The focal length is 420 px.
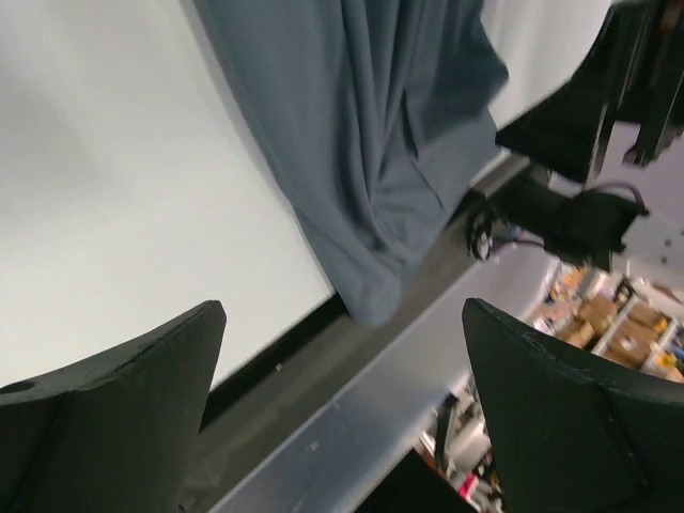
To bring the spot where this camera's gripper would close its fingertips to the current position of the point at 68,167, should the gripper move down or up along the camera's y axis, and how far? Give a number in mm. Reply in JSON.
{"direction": "up", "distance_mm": 58}

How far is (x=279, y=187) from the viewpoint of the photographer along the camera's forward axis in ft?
0.885

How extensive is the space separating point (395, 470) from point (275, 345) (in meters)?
0.772

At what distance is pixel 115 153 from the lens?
189 millimetres

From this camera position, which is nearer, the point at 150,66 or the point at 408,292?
the point at 150,66

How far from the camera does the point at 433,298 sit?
1.759ft

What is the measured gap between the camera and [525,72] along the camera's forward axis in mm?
421

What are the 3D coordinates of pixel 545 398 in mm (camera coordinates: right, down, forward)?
(43, 30, 89)

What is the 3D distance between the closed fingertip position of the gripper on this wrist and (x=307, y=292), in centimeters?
20.2

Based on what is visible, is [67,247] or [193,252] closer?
[67,247]

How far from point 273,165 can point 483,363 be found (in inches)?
7.05

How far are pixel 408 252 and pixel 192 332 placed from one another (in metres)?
0.293

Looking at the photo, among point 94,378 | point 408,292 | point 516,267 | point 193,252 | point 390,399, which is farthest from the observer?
point 516,267

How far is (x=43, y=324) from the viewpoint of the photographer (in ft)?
0.675

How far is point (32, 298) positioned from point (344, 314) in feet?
0.849

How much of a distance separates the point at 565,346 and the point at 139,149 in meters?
0.192

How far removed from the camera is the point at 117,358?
0.302ft

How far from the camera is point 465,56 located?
1.081 ft

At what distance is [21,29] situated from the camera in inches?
5.75

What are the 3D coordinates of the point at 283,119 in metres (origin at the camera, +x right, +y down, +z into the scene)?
(-0.035, -0.081, 0.239)

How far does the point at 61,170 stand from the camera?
0.177 metres

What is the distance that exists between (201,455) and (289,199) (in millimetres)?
236

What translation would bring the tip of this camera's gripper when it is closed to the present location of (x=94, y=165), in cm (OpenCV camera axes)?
(-11.0, -6.0, 3.6)

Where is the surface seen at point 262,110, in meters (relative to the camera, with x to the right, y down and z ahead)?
(-0.045, -0.080, 0.224)

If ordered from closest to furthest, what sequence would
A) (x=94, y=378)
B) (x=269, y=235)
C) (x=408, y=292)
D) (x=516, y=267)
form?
(x=94, y=378), (x=269, y=235), (x=408, y=292), (x=516, y=267)

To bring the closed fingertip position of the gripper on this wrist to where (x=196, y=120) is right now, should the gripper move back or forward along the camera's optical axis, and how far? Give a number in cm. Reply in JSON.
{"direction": "forward", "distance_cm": 5.8}

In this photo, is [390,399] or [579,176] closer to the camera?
[579,176]
